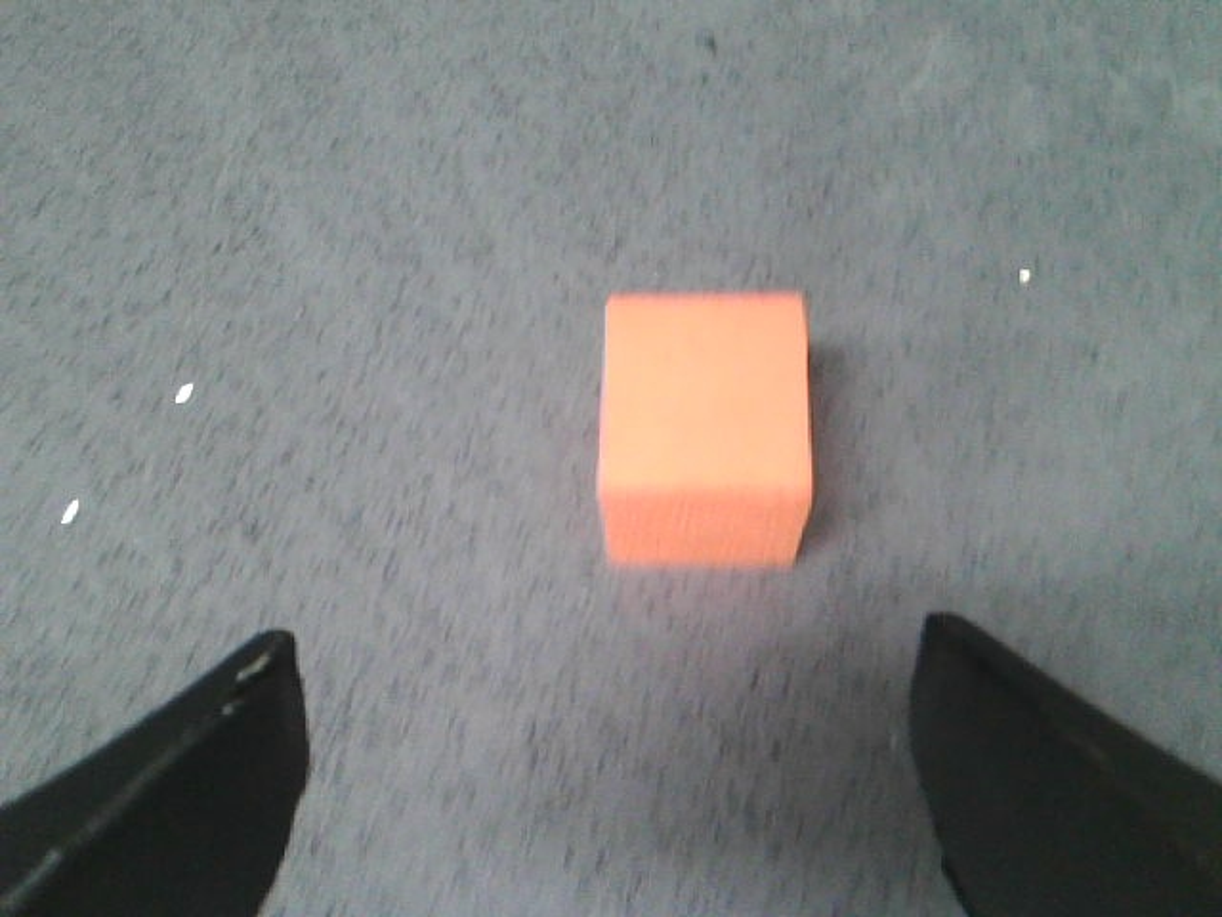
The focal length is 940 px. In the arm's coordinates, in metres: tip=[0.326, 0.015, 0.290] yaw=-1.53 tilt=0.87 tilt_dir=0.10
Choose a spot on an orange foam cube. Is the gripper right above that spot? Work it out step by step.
Orange foam cube: at (707, 449)
Where the gripper would land: (673, 846)
Error right in the picture ≈ 0.016 m
Error up in the picture ≈ 0.095 m
Picture right, in the arm's axes = (cos(yaw), sin(yaw)) = (cos(-1.53), sin(-1.53)) = (0.041, -0.999)
Picture up, in the arm's axes = (-sin(yaw), cos(yaw)) = (0.999, 0.041)
Move = error right · picture right + error up · picture up = 0.016 · (0.041, -0.999) + 0.095 · (0.999, 0.041) = (0.096, -0.012) m
Target = tip + move = (0.326, 0.015) + (0.096, -0.012) = (0.422, 0.003) m
Distance to move = √(0.096² + (-0.012)²) = 0.097 m
Lined up (within 0.02 m)? 0.097 ≥ 0.02, so no
